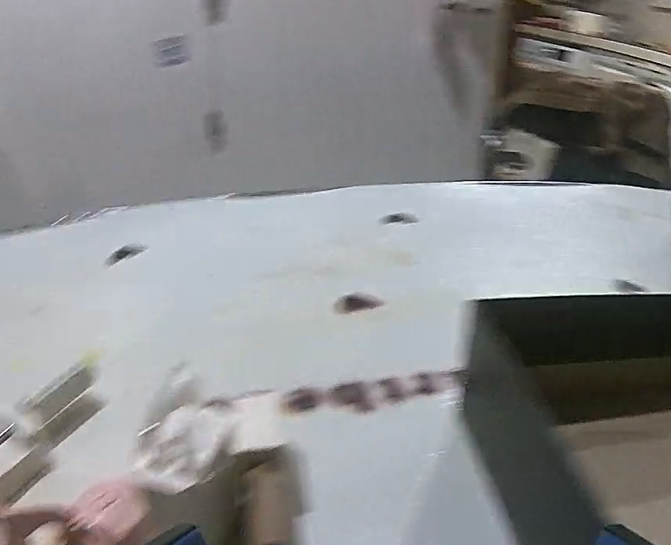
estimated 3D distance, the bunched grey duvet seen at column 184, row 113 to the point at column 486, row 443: not in frame
pixel of the crumpled wrapper: column 190, row 441
